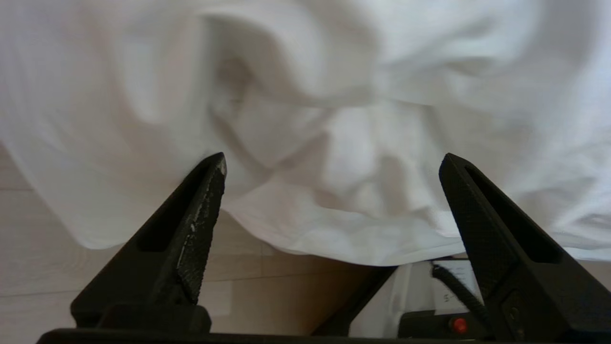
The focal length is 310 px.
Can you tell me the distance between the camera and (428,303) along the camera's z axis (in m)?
0.584

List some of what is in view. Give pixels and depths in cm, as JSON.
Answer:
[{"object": "red button", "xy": [459, 325], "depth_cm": 55.6}]

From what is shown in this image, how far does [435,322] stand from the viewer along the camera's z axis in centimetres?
57.2

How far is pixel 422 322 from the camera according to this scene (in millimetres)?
570
